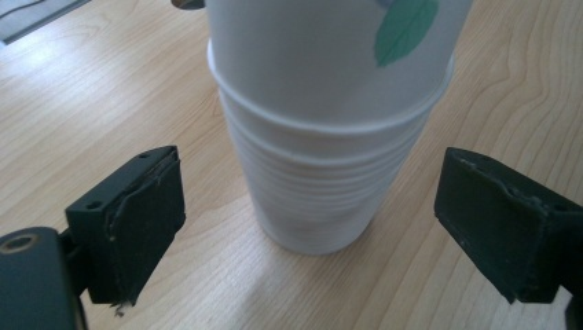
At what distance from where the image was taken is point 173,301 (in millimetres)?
155

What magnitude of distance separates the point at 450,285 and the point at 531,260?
105 millimetres

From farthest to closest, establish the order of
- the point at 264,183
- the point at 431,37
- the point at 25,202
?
the point at 25,202
the point at 264,183
the point at 431,37

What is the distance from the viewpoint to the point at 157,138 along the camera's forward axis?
0.687ft

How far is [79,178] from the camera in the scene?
0.637 ft

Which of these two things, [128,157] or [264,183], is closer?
[264,183]

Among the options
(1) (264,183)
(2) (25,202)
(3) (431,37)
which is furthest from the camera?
(2) (25,202)

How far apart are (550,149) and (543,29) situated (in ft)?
0.455

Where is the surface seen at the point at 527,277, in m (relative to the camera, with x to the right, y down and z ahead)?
(0.053, 0.025, 0.066)

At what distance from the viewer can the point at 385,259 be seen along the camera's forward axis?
16.4cm

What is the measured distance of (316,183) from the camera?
0.093m

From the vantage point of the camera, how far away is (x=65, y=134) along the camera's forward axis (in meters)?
0.213

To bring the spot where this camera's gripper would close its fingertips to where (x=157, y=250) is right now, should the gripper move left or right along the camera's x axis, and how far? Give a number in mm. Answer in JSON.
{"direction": "left", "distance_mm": 48}

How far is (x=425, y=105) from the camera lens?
0.081 meters

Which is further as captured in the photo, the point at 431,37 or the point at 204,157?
the point at 204,157

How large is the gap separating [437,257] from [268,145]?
0.429 ft

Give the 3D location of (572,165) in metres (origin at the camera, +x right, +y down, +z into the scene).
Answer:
(0.182, 0.000, 0.192)

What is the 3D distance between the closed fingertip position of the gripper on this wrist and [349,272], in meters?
0.077

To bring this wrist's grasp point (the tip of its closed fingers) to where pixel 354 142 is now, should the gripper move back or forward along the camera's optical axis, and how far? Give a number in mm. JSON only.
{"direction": "back", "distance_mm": 33}

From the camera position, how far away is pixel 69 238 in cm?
6.6

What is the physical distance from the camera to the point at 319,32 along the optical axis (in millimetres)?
57

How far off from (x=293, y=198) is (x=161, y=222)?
0.142 ft

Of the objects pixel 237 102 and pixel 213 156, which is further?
pixel 213 156

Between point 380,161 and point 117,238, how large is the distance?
72 millimetres

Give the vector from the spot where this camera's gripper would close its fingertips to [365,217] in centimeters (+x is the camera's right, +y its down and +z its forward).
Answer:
(2.5, 2.3, 3.1)

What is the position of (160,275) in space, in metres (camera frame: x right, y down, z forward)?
(-0.072, 0.060, 0.162)

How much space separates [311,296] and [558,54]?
0.282 meters
